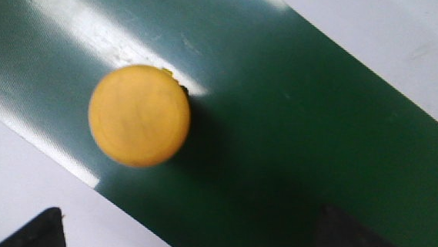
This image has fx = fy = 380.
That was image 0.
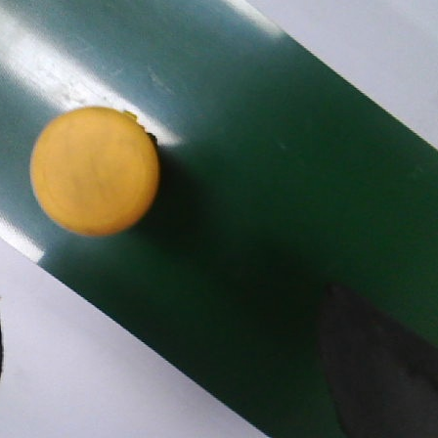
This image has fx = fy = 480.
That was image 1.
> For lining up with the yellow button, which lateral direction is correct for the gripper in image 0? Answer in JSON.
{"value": "left"}
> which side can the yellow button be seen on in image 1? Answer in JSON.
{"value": "left"}
